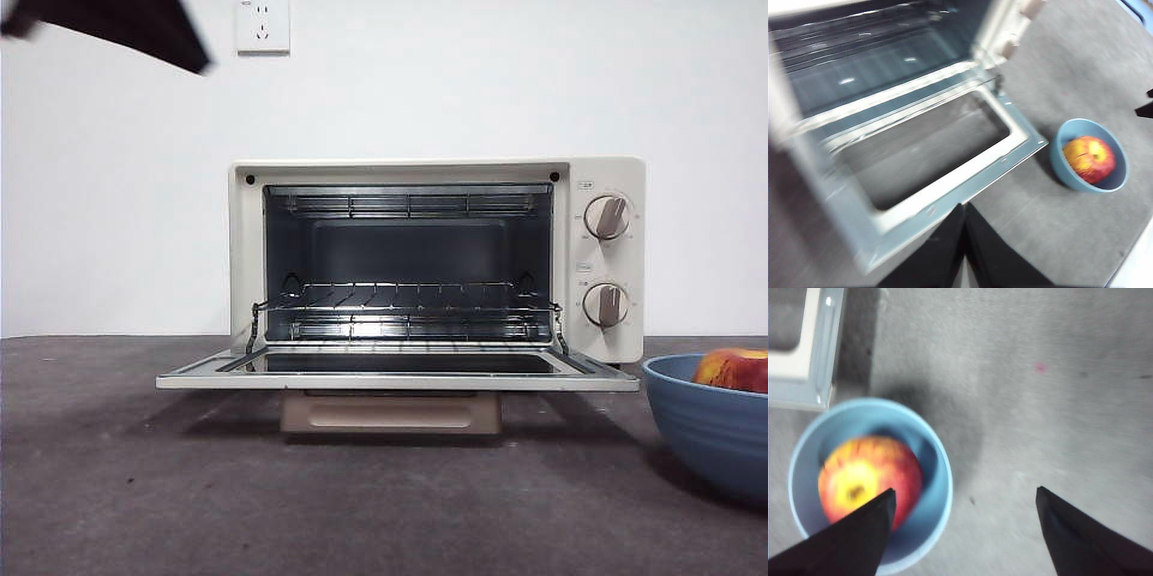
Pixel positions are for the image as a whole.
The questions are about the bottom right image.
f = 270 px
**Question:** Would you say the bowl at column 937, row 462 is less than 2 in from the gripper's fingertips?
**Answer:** no

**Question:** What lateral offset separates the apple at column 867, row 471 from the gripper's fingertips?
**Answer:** About 6.7 cm left.

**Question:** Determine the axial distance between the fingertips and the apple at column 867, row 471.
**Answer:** About 5.8 cm, forward only.

